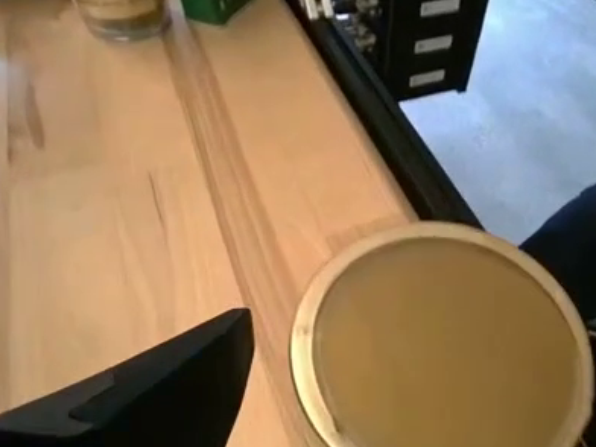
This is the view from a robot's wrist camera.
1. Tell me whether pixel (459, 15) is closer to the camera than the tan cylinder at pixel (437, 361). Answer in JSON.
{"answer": false}
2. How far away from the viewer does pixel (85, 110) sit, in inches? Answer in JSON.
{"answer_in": 12.3}
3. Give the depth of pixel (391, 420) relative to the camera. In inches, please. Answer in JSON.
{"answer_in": 3.3}
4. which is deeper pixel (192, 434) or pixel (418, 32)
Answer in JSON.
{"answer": "pixel (418, 32)"}
